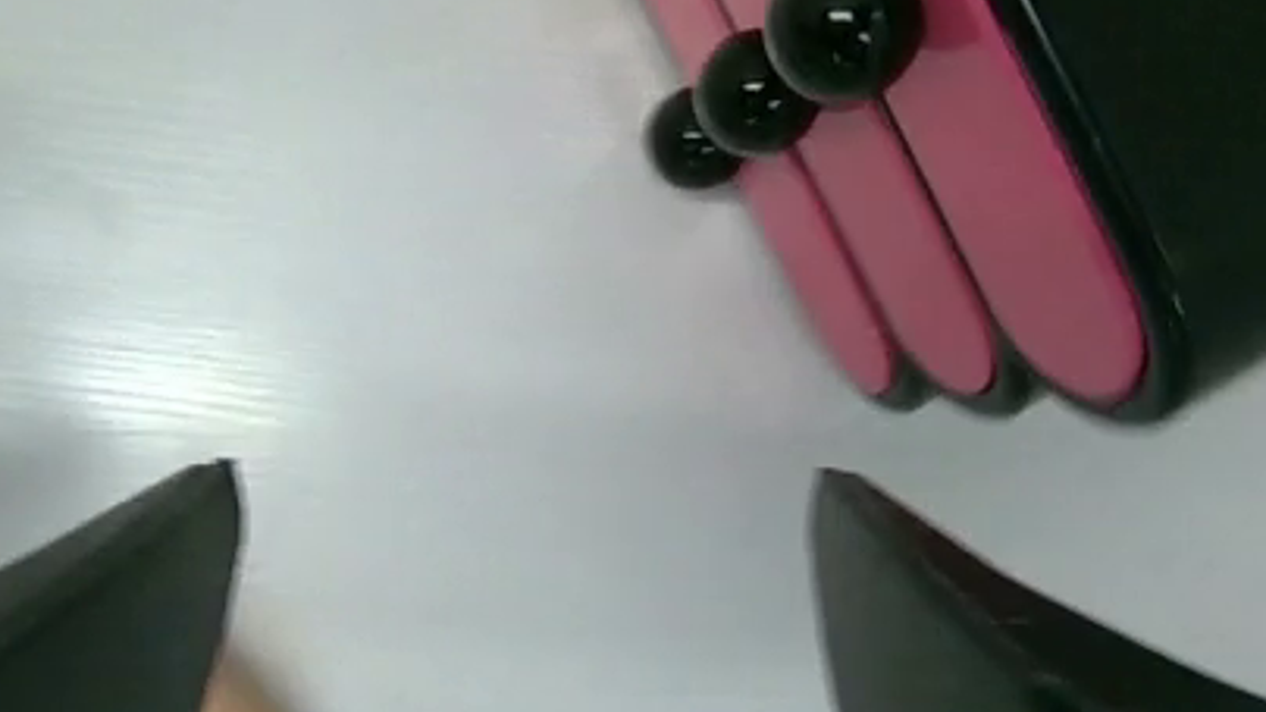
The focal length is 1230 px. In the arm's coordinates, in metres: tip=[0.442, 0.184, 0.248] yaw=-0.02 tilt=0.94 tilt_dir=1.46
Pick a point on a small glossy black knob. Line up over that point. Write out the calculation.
Small glossy black knob: at (841, 23)
Going straight down, the gripper lands at: (463, 449)
Offset right in the image ≈ 0.066 m
Offset up in the image ≈ 0.086 m
Image right, in the arm's axes = (cos(yaw), sin(yaw)) = (cos(-0.02), sin(-0.02)) = (1.000, -0.020)
Image up, in the arm's axes = (-sin(yaw), cos(yaw)) = (0.020, 1.000)
Move = offset right × image right + offset up × image up = 0.066 × (1.000, -0.020) + 0.086 × (0.020, 1.000) = (0.068, 0.085) m
Target = tip + move = (0.442, 0.184) + (0.068, 0.085) = (0.510, 0.269) m
Distance to move = √(0.068² + 0.085²) = 0.109 m
Lined up before the move (within 0.02 m)? 0.109 ≥ 0.02, so no
